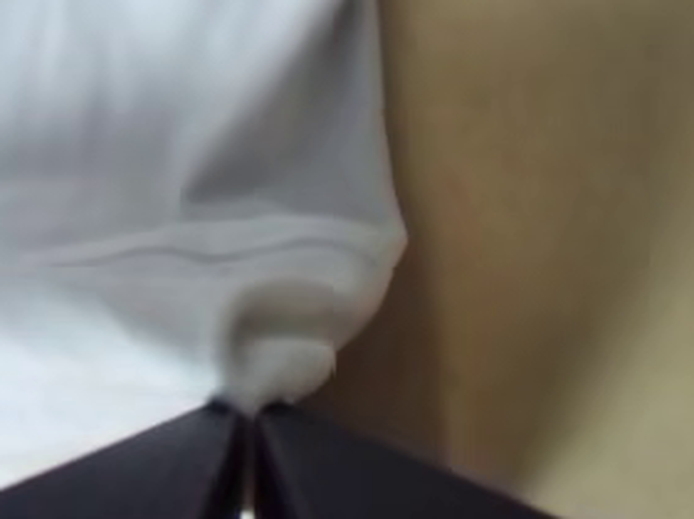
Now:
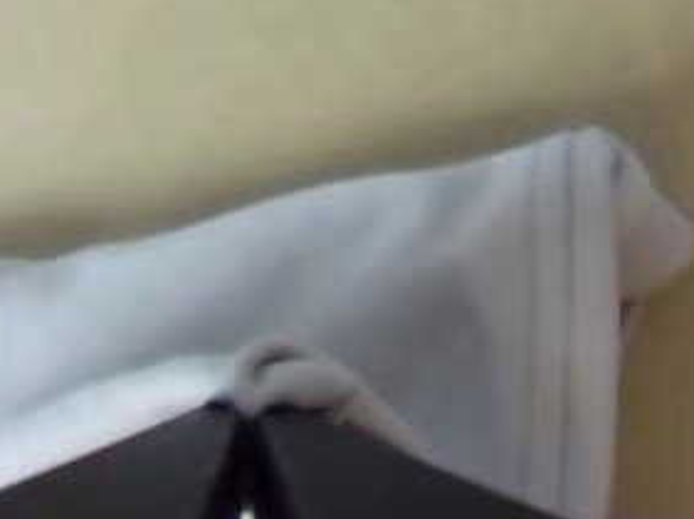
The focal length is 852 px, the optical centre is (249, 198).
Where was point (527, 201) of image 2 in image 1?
out of view
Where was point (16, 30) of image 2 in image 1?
out of view
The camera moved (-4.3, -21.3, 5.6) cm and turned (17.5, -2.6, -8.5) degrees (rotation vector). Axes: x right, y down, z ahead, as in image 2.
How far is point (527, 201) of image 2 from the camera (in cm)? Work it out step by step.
In image 1: out of view, so can't triangulate
Estimated depth ≈ 15.4 cm
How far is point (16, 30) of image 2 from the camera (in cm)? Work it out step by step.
In image 1: out of view, so can't triangulate
Estimated depth ≈ 22.4 cm
